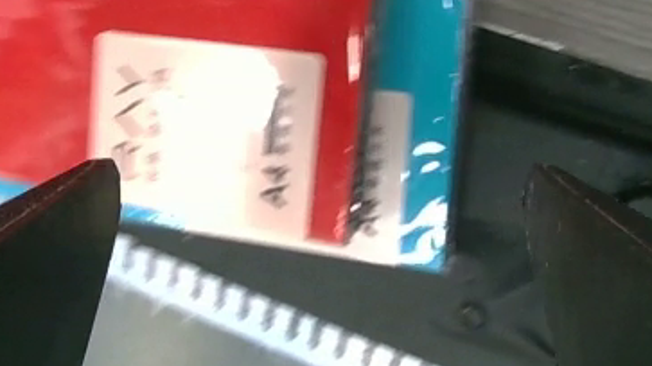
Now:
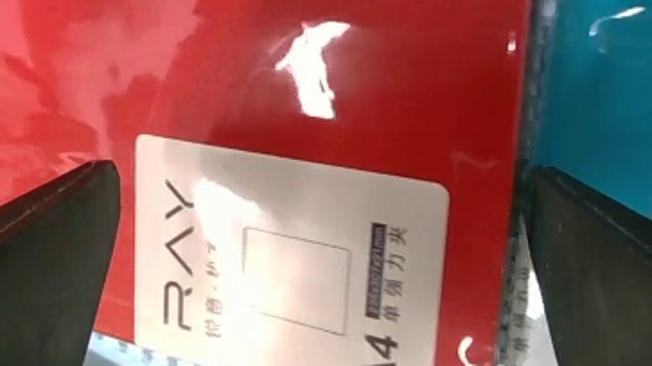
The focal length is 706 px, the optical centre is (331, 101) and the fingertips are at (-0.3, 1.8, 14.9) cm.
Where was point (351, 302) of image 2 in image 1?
[251, 144]
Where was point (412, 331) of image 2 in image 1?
[295, 162]
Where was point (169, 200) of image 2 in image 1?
[122, 80]
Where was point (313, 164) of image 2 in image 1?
[231, 45]
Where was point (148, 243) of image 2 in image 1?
[102, 115]
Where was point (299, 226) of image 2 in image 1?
[214, 94]
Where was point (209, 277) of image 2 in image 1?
[151, 137]
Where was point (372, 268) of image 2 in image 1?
[269, 118]
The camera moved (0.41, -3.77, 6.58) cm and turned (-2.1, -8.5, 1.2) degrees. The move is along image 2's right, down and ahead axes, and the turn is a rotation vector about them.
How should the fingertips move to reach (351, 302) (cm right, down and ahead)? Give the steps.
Same point in image 1: (251, 144)
Lens distortion: small
Corrected for the turn = (251, 144) rotated by (2.1, 8.5, -1.2) degrees = (357, 118)
Disparity in y = 118 − 302 = -184 px
Pixels from centre = 118 − 101 = 17 px
Depth = (focal length × move down − pixels from centre × move ahead) / disparity = (706 × (-3.77) − 17 × 6.58) / (-184) = (-2661.62 − 111.86) / (-184) = -2773.48 / (-184) = 15.1 cm
Right of the camera = (x − centre x) × depth / focal length = (351 − 331) × 15.1 / 706 = 0.4 cm
Down from the camera = (y − centre y) × depth / focal length = (302 − 101) × 15.1 / 706 = 4.3 cm
Offset = (right, down, depth) − fingertips = (0.4, 4.3, 15.1) − (-0.3, 1.8, 14.9) = (0.7, 2.5, 0.2) cm
Would the fingertips close on that exact spot? maybe
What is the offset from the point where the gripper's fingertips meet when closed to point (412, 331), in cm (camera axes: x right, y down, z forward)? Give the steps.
Same point in image 1: (295, 162)
Lens distortion: small
Corrected for the turn = (295, 162) rotated by (2.1, 8.5, -1.2) degrees = (401, 136)
Disparity in y = 136 − 331 = -195 px
Pixels from centre = 136 − 101 = 35 px
Depth = (focal length × move down − pixels from centre × move ahead) / disparity = (706 × (-3.77) − 35 × 6.58) / (-195) = (-2661.62 − 230.3) / (-195) = -2891.92 / (-195) = 14.8 cm
Right of the camera = (x − centre x) × depth / focal length = (412 − 331) × 14.8 / 706 = 1.7 cm
Down from the camera = (y − centre y) × depth / focal length = (331 − 101) × 14.8 / 706 = 4.8 cm
Offset = (right, down, depth) − fingertips = (1.7, 4.8, 14.8) − (-0.3, 1.8, 14.9) = (2.0, 3.0, -0.1) cm
Would the fingertips close on that exact spot? no
